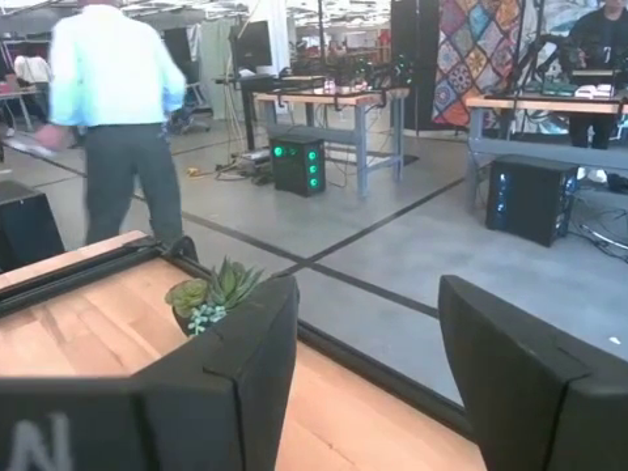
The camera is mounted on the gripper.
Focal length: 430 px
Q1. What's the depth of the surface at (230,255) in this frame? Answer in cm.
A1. 285.5 cm.

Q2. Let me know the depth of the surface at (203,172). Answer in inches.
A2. 183.9 in.

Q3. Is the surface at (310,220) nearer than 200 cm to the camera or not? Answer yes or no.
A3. No.

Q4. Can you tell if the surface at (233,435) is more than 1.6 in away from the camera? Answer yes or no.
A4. Yes.

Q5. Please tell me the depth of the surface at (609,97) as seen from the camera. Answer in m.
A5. 2.378 m.

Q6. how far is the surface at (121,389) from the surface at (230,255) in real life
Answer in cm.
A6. 286.8 cm.

